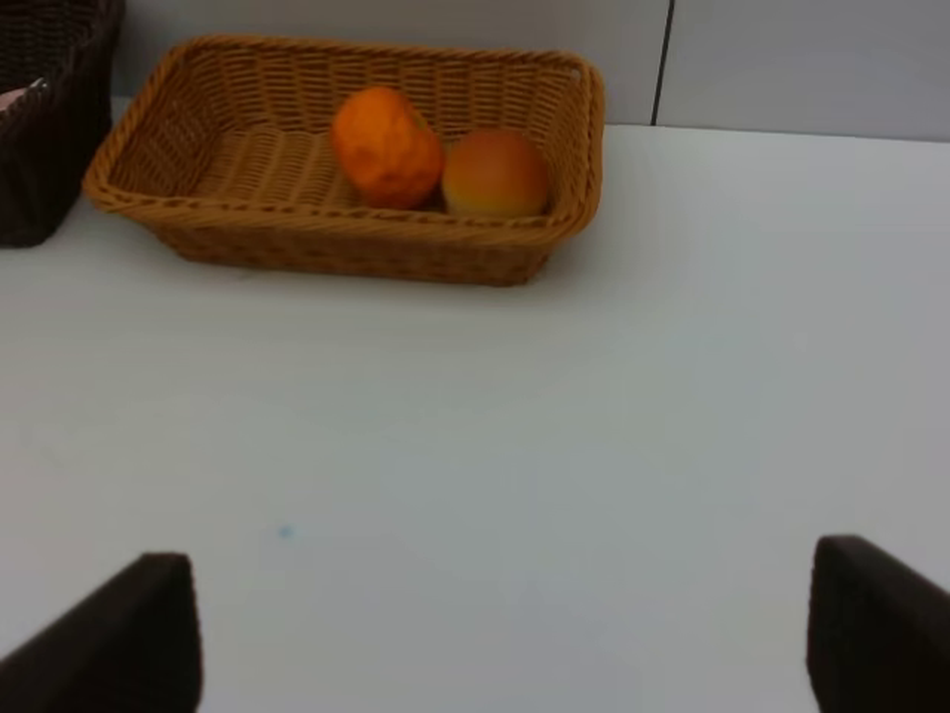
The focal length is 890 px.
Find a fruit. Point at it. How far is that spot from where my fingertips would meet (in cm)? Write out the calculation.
Where the fingertips would meet: pixel (506, 592), depth ≈ 12.0 cm
Fruit: pixel (388, 149), depth ≈ 50.0 cm
Ahead = object depth - fingertip depth = 50.0 - 12.0 = 38.0 cm
Right of the fingertips ≈ -5.1 cm
Down from the fingertips ≈ -15.0 cm
Total distance = √(ahead² + right² + down²) = √(38.0² + (-5.1)² + (-15.0)²) = 41.2 cm
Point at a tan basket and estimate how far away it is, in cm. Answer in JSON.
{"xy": [215, 159], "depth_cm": 58.0}
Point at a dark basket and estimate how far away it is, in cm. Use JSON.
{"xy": [34, 186], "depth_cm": 50.7}
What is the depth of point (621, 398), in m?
0.442
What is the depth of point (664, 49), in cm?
57.7
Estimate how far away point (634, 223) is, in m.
0.539
